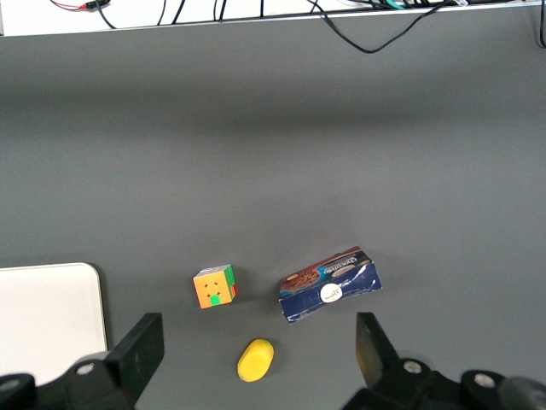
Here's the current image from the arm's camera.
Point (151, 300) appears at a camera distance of 64.3cm.
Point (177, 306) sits 63.9cm from the camera.
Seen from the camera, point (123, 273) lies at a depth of 64.0cm.
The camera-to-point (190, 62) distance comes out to 61.6cm.
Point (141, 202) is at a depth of 62.9cm.
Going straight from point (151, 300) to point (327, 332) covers 33.7cm.
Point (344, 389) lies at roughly 65.3cm from the camera.
